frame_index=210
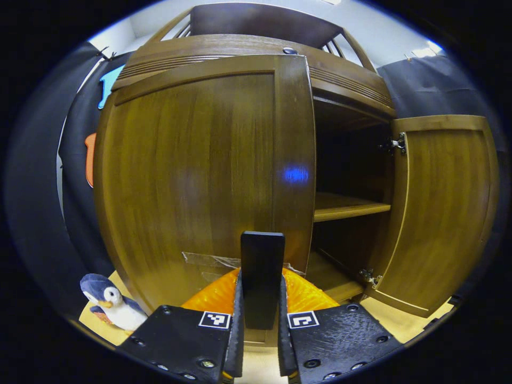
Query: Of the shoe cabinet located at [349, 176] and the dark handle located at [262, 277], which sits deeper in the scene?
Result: the shoe cabinet
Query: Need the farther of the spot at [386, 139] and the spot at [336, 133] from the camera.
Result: the spot at [336, 133]
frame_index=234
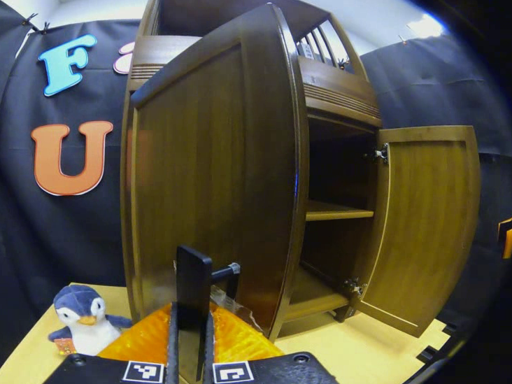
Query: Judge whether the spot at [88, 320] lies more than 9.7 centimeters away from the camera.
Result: yes
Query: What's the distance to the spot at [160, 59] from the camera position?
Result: approx. 27.6 centimeters
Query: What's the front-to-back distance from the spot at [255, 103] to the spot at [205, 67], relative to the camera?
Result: approx. 3.0 centimeters
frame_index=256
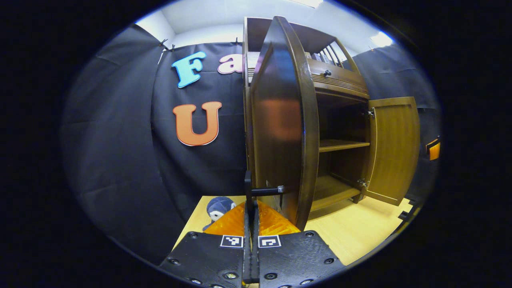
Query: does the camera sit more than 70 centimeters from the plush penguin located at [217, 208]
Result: no
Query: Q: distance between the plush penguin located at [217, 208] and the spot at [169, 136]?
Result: approx. 58.3 centimeters
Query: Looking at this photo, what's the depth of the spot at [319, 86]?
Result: approx. 32.9 centimeters
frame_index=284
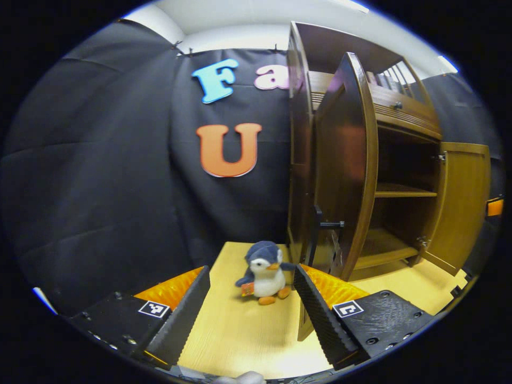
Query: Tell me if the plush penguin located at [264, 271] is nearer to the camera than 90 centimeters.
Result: yes
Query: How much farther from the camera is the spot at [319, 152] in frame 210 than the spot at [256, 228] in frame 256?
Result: 46.6 centimeters
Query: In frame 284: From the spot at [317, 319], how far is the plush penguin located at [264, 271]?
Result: approx. 35.8 centimeters
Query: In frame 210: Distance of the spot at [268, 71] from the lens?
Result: approx. 12.4 centimeters
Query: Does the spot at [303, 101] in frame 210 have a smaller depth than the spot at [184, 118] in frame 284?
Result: yes
